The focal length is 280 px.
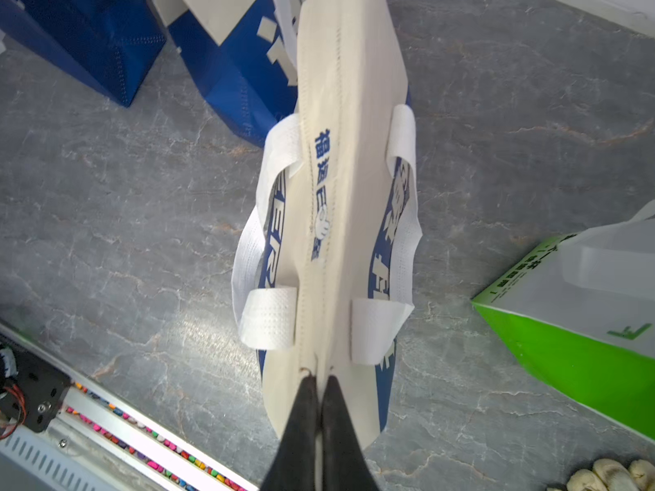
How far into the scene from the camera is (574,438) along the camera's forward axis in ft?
1.12

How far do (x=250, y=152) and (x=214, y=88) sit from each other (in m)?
0.11

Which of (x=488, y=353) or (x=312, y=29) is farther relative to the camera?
(x=488, y=353)

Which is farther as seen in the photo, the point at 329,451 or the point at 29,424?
the point at 29,424

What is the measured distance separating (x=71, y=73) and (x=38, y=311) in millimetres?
304

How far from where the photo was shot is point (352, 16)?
10.2 cm

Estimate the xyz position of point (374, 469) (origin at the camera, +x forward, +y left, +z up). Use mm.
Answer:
(343, -56, -254)

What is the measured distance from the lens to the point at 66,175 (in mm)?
377

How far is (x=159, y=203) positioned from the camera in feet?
1.22

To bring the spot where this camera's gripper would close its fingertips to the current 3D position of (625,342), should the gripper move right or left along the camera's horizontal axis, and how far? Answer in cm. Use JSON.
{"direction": "right", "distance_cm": 18.0}

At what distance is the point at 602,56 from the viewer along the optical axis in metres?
0.38

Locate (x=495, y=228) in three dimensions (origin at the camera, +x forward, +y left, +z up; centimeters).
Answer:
(36.0, -21.3, 2.1)

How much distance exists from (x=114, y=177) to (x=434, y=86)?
461 millimetres

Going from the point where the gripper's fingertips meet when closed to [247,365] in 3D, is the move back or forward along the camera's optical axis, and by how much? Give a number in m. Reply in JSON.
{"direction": "forward", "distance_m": 0.258}

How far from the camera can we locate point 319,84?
0.11 meters

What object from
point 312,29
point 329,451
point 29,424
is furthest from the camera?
point 29,424

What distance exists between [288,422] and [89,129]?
49.8 cm

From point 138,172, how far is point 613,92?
0.65 metres

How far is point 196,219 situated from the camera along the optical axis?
1.208ft

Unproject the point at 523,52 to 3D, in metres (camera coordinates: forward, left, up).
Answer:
(0.377, -0.263, 0.243)

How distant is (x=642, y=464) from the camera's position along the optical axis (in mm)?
332

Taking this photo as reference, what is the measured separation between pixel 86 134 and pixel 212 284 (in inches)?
11.08

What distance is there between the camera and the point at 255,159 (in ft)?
1.22

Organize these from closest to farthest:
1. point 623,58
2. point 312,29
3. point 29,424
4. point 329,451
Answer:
point 329,451 < point 312,29 < point 29,424 < point 623,58

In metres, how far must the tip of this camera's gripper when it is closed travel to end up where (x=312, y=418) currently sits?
0.02

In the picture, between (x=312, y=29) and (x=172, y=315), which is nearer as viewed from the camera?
(x=312, y=29)

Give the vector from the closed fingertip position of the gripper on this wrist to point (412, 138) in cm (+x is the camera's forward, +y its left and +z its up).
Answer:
(2.9, -4.2, 9.3)
